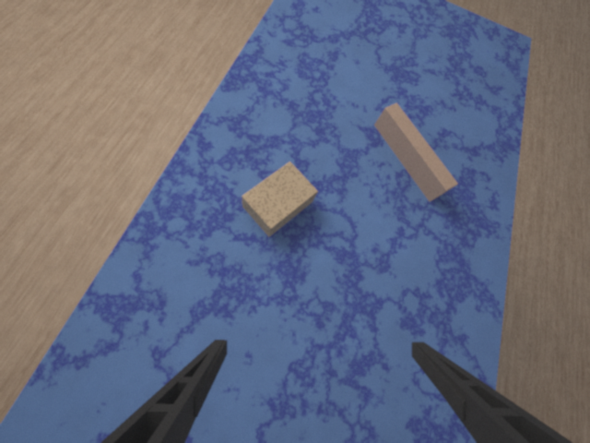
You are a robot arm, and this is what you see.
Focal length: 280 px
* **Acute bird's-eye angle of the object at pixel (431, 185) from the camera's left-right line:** 60 degrees
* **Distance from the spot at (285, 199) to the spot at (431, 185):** 22.0 cm
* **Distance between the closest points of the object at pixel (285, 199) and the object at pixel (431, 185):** 16.3 cm
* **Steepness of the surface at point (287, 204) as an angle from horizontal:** 0 degrees
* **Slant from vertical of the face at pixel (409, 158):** 0 degrees
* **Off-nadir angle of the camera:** 21 degrees
